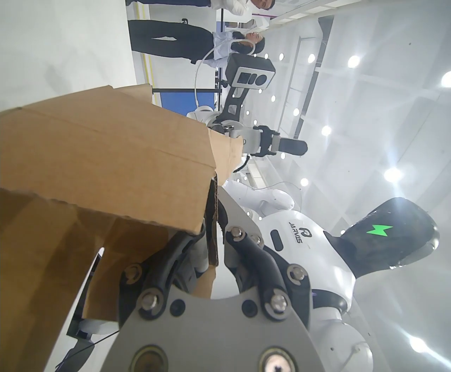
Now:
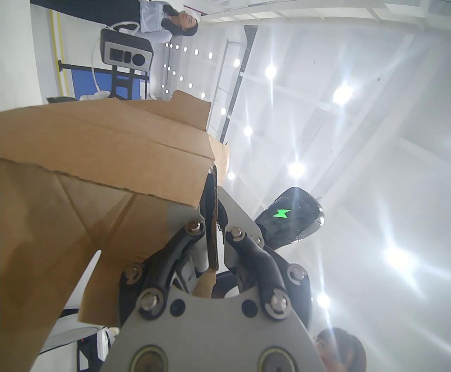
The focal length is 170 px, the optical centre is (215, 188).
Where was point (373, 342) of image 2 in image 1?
out of view
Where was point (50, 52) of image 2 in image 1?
[144, 82]
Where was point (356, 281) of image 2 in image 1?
out of view
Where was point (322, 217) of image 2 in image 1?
[436, 239]
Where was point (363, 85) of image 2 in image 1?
out of view
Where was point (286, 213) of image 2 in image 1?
[385, 230]
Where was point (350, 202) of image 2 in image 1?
out of view
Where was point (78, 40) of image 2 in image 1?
[164, 67]
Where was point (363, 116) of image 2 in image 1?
out of view
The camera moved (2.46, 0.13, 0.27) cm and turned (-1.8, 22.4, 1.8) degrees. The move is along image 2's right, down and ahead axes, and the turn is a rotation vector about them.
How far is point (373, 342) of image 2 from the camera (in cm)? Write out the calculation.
Match in image 1: out of view, so can't triangulate
Depth ≈ 291.9 cm
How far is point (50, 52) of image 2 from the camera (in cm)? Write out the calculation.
Match in image 1: (144, 82)
Lens distortion: too large to triangulate
Depth ≈ 175.5 cm
